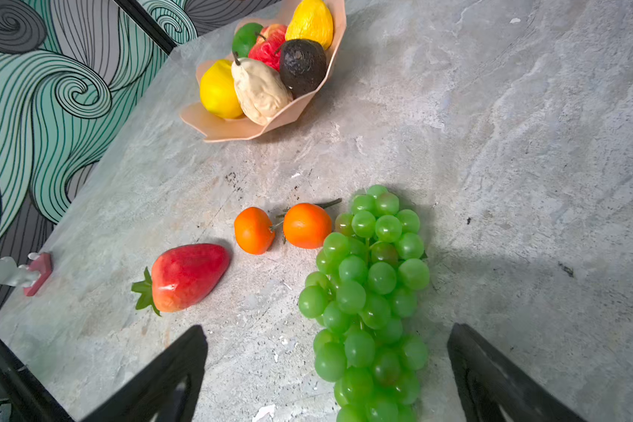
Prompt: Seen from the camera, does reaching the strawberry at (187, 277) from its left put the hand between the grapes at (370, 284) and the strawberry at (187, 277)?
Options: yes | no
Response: no

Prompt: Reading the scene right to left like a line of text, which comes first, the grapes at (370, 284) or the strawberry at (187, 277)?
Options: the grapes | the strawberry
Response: the grapes

